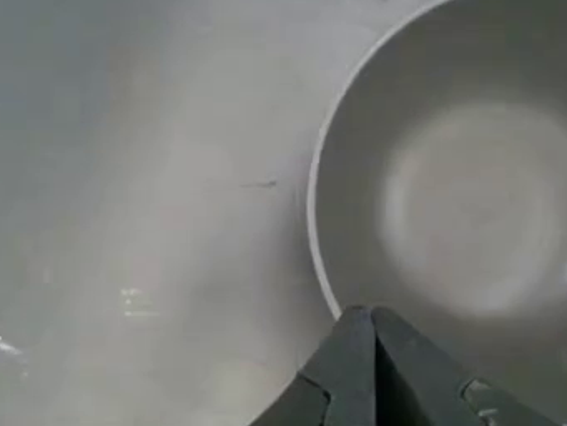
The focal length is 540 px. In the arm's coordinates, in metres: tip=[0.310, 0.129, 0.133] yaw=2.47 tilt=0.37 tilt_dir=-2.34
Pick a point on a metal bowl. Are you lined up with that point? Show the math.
Metal bowl: pixel (536, 180)
Where the gripper would land: (337, 291)
Error right in the picture ≈ 0.090 m
Error up in the picture ≈ 0.050 m
Picture right, in the arm's axes = (cos(yaw), sin(yaw)) = (cos(2.47), sin(2.47)) = (-0.783, 0.622)
Picture up, in the arm's axes = (-sin(yaw), cos(yaw)) = (-0.622, -0.783)
Move = error right × picture right + error up × picture up = 0.090 × (-0.783, 0.622) + 0.050 × (-0.622, -0.783) = (-0.102, 0.017) m
Target = tip + move = (0.310, 0.129) + (-0.102, 0.017) = (0.208, 0.146) m
Distance to move = √((-0.102)² + 0.017²) = 0.103 m
Lined up (within 0.02 m)? 0.103 ≥ 0.02, so no
